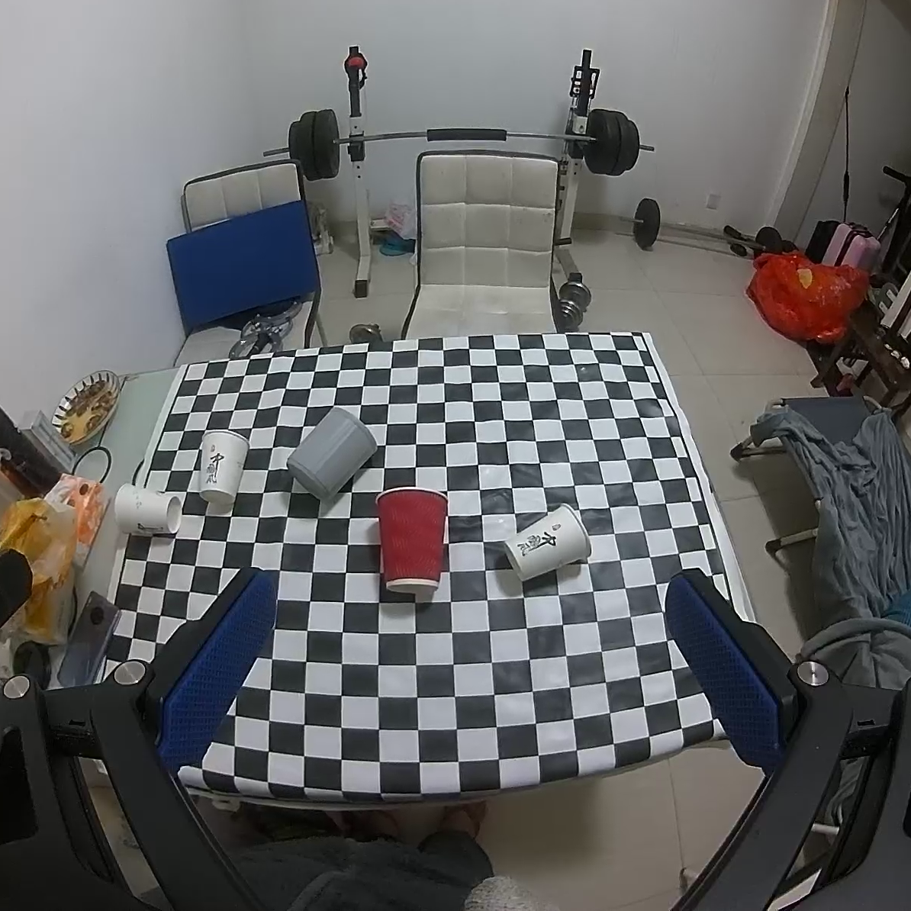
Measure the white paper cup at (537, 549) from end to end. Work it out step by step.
True span ≈ 9.6 cm
Edge pixels: (511, 564), (583, 526)
Span in pixels = sqrt((583 - 511)^2 + (564 - 526)^2) = 81 px
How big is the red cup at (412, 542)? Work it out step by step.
True span ≈ 12.4 cm
Edge pixels: (412, 487), (412, 593)
Span in pixels = 593 - 487 = 106 px
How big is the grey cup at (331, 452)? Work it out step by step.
True span ≈ 11.4 cm
Edge pixels: (302, 485), (360, 421)
Span in pixels = sqrt((360 - 302)^2 + (485 - 421)^2) = 86 px
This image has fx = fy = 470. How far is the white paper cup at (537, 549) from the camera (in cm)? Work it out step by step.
Depth = focal length * true span / span in pixels = 470 * 9.6 / 81 = 55.7 cm
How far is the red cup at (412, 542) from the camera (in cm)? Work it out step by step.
Depth = focal length * true span / span in pixels = 470 * 12.4 / 106 = 55.0 cm
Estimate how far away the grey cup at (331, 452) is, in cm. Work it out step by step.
Depth = focal length * true span / span in pixels = 470 * 11.4 / 86 = 62.3 cm
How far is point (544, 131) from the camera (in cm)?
198.6
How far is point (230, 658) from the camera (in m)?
0.089
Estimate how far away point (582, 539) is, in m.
0.539
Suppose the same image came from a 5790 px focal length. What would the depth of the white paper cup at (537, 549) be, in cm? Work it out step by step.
Depth = focal length * true span / span in pixels = 5790 * 9.6 / 81 = 686.2 cm
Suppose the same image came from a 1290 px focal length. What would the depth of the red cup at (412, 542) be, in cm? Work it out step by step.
Depth = focal length * true span / span in pixels = 1290 * 12.4 / 106 = 150.9 cm
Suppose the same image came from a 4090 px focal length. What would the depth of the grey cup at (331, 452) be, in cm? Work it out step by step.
Depth = focal length * true span / span in pixels = 4090 * 11.4 / 86 = 542.2 cm
